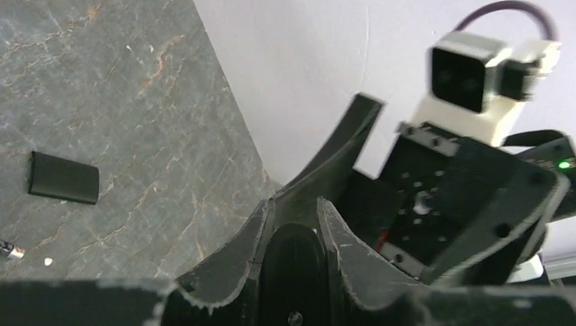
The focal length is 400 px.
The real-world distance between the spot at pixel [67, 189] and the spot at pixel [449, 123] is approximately 33.1 centimeters.
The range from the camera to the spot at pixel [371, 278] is 8.0 centimeters.
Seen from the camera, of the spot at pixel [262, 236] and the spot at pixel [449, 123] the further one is the spot at pixel [449, 123].
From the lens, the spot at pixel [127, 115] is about 47.8 centimeters away.
